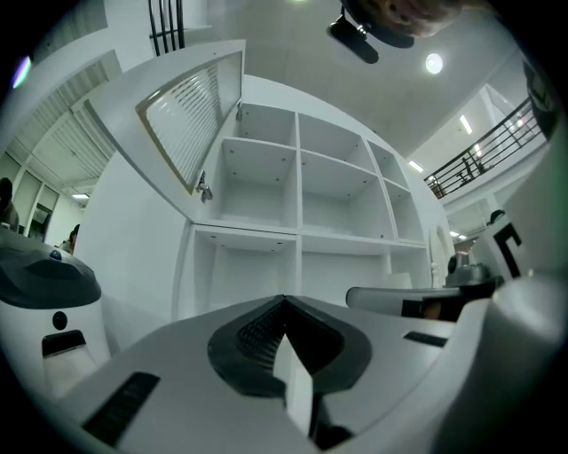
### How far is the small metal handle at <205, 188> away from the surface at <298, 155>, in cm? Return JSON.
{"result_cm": 32}

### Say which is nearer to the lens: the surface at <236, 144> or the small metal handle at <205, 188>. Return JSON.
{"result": "small metal handle at <205, 188>"}

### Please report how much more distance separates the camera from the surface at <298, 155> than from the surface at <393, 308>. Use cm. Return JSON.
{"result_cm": 35}

